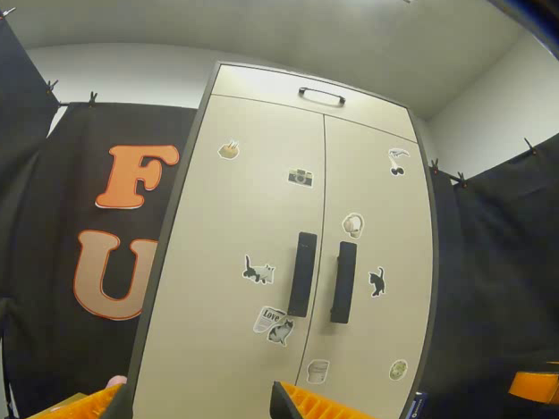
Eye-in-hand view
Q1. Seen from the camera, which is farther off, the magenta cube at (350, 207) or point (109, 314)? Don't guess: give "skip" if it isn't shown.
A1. skip

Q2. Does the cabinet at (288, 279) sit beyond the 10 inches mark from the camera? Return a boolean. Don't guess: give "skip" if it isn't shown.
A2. True

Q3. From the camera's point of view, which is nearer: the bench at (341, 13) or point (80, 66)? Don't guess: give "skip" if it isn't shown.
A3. skip

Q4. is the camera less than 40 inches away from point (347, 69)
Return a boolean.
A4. False

